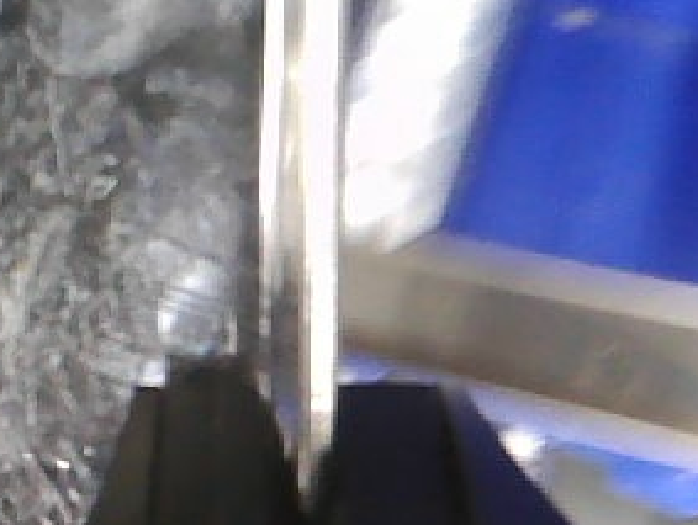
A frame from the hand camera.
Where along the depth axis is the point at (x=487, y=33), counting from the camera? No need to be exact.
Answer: 50cm.
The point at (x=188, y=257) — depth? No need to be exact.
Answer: 14cm.
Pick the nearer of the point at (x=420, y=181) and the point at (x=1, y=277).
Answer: The point at (x=1, y=277).
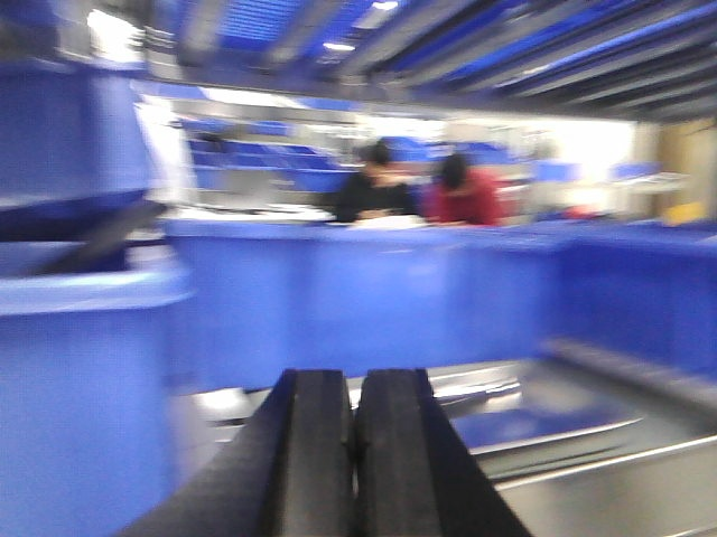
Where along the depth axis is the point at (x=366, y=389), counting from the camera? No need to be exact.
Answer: 11cm.
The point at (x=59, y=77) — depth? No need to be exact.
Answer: 61cm.
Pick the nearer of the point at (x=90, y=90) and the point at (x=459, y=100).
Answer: The point at (x=90, y=90).
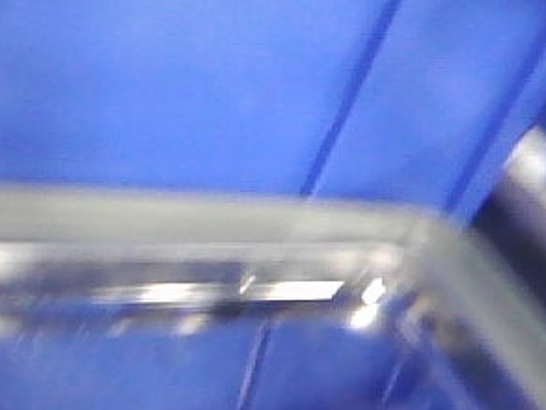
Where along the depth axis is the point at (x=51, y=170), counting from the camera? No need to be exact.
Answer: 42cm.
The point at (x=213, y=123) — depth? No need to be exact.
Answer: 45cm.
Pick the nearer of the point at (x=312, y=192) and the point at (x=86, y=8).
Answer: The point at (x=86, y=8).
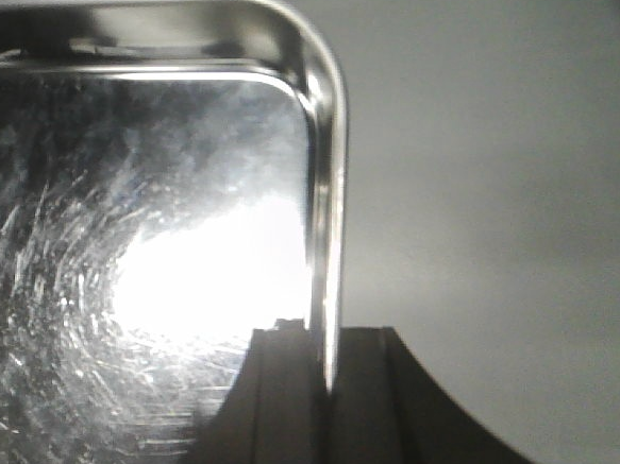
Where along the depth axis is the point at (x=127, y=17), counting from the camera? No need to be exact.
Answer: 13cm.
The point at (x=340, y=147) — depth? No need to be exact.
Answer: 13cm.
